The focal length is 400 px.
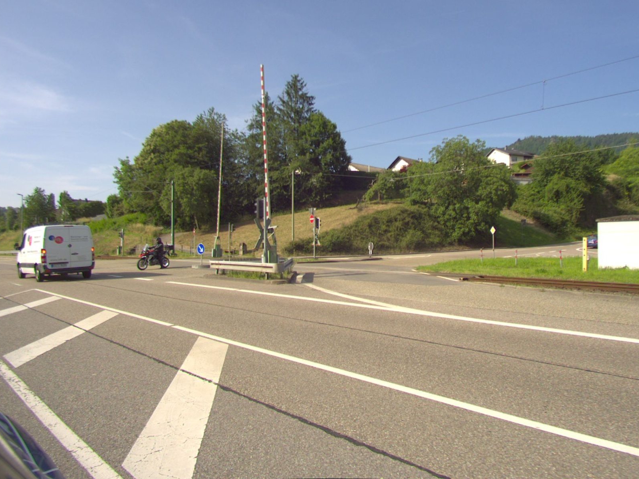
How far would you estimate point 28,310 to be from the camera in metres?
9.08

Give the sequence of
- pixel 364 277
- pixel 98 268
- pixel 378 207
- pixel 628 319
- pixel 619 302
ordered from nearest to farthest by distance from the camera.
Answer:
pixel 628 319
pixel 619 302
pixel 364 277
pixel 98 268
pixel 378 207

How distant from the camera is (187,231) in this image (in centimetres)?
6178

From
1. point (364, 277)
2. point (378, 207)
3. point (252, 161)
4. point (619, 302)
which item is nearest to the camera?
point (619, 302)

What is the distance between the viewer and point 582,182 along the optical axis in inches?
2746

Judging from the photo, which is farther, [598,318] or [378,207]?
[378,207]

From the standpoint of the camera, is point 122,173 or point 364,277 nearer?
point 364,277

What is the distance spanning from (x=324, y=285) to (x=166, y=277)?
7.89 metres

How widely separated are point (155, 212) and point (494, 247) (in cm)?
5454

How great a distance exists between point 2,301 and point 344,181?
2257 inches

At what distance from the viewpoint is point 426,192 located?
52.7 m

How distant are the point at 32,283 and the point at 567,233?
230 ft

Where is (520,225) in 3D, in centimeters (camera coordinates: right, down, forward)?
(3348, -222, 6495)

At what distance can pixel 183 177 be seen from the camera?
53.5m

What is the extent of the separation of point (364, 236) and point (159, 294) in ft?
113

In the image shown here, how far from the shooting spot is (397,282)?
1310cm

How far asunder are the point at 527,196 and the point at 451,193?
98.5ft

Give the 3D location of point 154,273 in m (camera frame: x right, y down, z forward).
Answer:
(-8.02, 1.60, 19.72)

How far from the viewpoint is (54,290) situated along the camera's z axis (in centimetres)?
1307

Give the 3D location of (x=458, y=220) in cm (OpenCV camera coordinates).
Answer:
(1887, -248, 5332)

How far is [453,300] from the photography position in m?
9.03

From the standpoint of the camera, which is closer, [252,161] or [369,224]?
[369,224]

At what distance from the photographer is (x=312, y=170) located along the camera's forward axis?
191 feet
